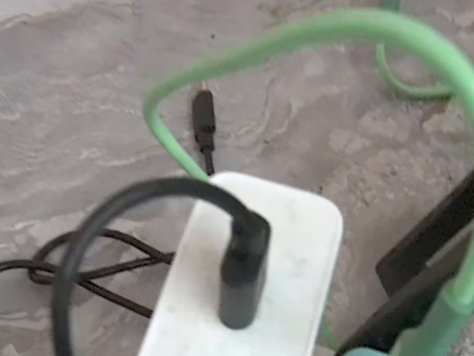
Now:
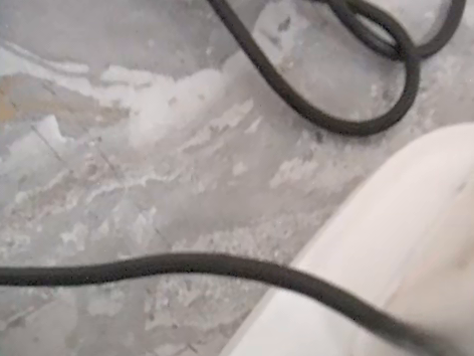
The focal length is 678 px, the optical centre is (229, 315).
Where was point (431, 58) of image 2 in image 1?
hidden
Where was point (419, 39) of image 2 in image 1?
hidden
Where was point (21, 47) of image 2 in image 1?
out of view
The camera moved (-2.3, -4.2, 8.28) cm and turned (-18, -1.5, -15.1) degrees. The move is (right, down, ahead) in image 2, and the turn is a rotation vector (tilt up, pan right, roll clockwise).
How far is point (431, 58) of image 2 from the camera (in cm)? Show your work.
Match in image 1: hidden, so can't triangulate
Depth by eye ≈ 14.2 cm
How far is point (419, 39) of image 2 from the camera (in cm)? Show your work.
Match in image 1: hidden, so can't triangulate
Depth by eye ≈ 14.2 cm
